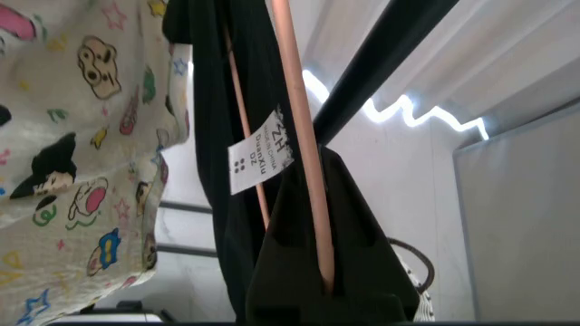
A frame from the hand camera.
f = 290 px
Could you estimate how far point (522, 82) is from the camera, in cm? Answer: 104.5cm
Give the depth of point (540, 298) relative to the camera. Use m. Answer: 0.908m
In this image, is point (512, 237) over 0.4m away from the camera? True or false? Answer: True
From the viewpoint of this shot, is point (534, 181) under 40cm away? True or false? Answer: False
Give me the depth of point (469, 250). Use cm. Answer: 118.1cm
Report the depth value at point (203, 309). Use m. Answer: 0.959m
